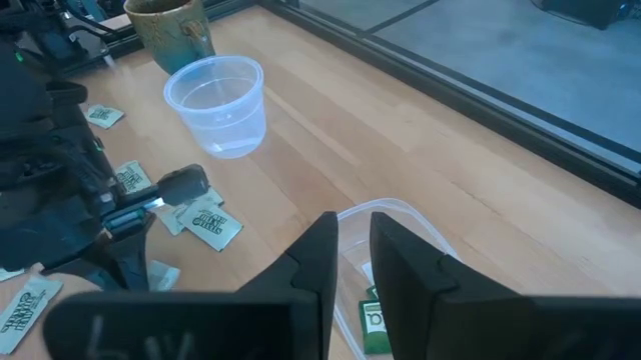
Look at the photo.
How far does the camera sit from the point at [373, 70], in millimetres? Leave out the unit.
501
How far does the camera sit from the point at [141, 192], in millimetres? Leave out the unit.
258
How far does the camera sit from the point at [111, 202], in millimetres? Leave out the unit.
233
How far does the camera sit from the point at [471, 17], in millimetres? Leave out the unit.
2447
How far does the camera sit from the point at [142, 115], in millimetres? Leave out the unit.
474
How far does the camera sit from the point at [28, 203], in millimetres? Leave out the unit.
196
